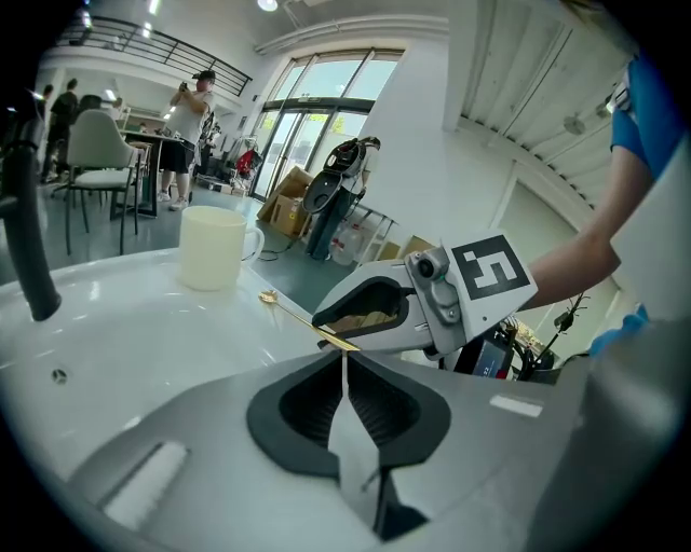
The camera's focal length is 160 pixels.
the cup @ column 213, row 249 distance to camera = 0.157 m.
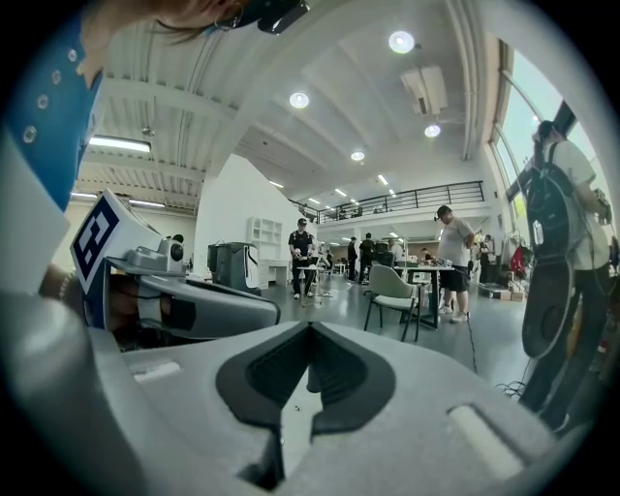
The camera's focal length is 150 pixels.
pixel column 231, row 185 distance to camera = 3.234 m.
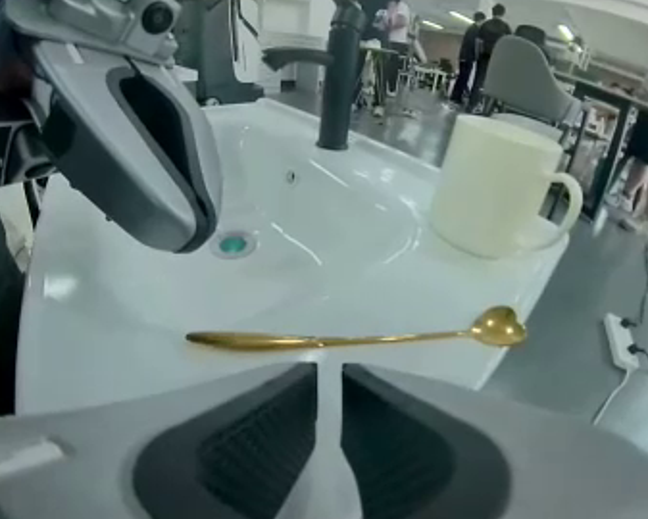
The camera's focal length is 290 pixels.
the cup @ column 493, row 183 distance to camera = 0.166 m.
